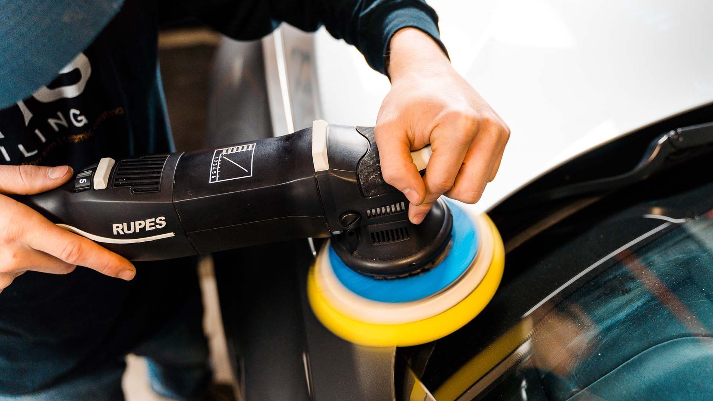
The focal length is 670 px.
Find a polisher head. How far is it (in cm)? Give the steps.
Pixel: (411, 292)
Edges: (317, 317), (502, 261)
Span in the image = √((502 - 317)² + (317 - 261)²) = 193 px
Physical span ≈ 17.0 cm
Distance = focal length × physical span / span in the image = 670 × 17.0 / 193 = 59.0 cm
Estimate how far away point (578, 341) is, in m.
0.535
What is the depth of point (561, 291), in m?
0.583
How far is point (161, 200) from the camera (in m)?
0.552
